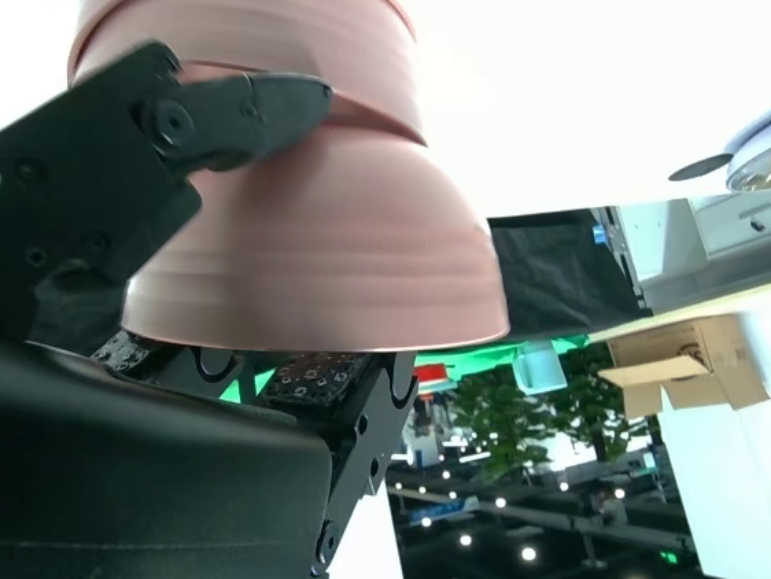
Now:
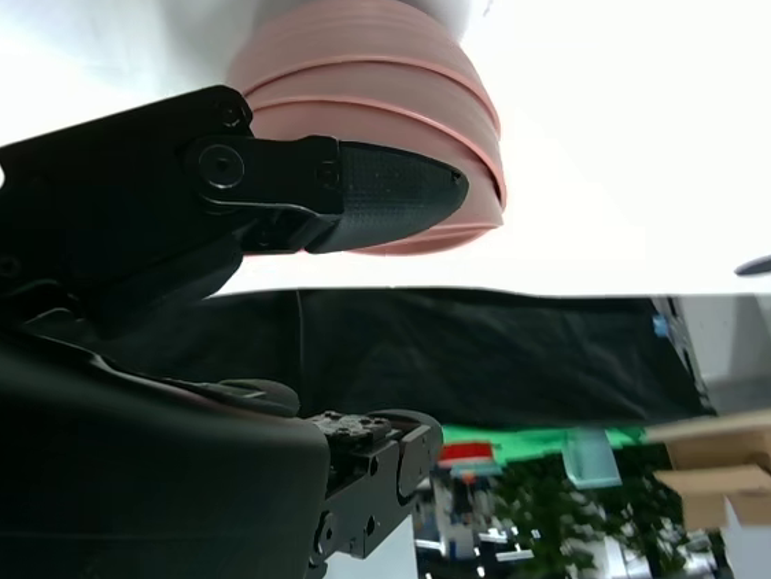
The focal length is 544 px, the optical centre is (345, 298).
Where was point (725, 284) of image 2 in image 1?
[658, 190]
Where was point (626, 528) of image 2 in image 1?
[575, 423]
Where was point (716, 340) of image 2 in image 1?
[651, 241]
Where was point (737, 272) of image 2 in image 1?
[670, 178]
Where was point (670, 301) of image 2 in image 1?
[608, 210]
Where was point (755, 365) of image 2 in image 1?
[686, 262]
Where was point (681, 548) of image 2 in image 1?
[623, 434]
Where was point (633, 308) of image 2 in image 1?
[572, 219]
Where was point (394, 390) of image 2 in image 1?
hidden
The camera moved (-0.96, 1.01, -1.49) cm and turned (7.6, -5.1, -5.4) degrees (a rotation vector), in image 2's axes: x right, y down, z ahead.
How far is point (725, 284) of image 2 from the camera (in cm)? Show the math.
In image 1: (658, 190)
Lens distortion: small
With the camera's turn undone = (658, 190) rotated by (-7.6, 5.1, 5.4) degrees = (727, 293)
Parallax in y = 293 - 284 = 9 px, too small to triangulate
Depth by eye ≈ 61.4 cm
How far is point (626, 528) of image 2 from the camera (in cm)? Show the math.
In image 1: (575, 423)
Lens distortion: small
With the camera's turn undone = (575, 423) rotated by (-7.6, 5.1, 5.4) degrees = (629, 535)
Parallax in y = 535 - 528 = 7 px, too small to triangulate
Depth by eye ≈ 316.4 cm
